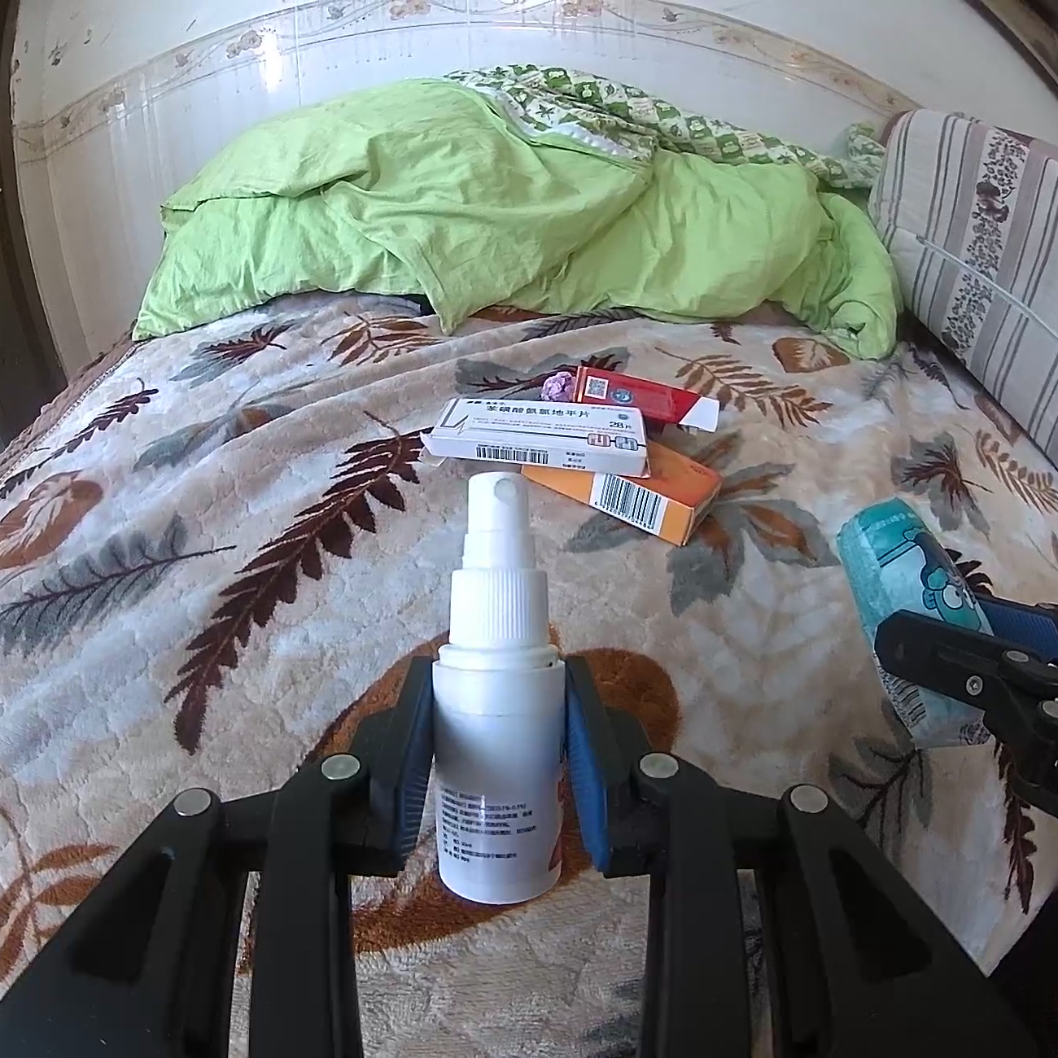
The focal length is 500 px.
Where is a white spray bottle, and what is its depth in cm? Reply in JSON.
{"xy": [495, 732], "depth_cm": 9.4}
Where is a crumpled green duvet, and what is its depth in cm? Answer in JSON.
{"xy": [504, 212], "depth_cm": 44.7}
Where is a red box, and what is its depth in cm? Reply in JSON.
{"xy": [638, 395], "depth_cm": 27.4}
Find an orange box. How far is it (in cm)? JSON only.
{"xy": [633, 487], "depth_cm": 24.3}
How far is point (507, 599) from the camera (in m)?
0.103
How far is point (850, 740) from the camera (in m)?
0.149
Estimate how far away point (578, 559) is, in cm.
23.5
